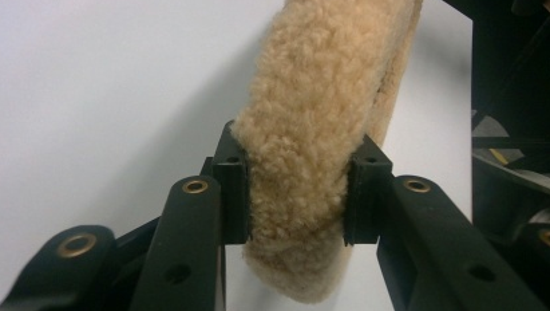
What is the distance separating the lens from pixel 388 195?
79 mm

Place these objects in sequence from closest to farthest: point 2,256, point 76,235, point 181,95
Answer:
1. point 76,235
2. point 2,256
3. point 181,95

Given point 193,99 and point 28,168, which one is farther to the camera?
point 193,99

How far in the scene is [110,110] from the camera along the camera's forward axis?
173 millimetres

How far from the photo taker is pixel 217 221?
2.56 inches

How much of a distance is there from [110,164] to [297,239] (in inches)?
4.65

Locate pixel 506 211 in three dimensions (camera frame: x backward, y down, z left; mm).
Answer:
(-317, 61, -252)

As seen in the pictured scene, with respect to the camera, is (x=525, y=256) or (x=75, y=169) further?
(x=75, y=169)

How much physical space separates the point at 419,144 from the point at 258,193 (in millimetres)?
212

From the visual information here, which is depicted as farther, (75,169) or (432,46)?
(432,46)

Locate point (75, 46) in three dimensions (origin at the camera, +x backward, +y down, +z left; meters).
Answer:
(-0.187, -0.071, 0.131)

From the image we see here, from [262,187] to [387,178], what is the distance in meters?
0.037

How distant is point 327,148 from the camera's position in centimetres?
8.7

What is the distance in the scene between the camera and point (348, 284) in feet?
0.556

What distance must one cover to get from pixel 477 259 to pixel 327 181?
0.042 m

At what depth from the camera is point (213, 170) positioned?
84mm

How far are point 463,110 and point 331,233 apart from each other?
0.292 m

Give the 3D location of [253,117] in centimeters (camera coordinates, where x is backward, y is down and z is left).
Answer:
(-8.9, -1.2, 0.7)

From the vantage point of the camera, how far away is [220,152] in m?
0.090

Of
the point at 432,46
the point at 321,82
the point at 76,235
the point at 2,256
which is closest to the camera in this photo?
the point at 76,235

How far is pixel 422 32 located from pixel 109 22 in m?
0.353

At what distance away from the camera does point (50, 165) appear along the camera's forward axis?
14.7cm

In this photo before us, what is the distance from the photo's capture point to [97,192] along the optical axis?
5.84 inches
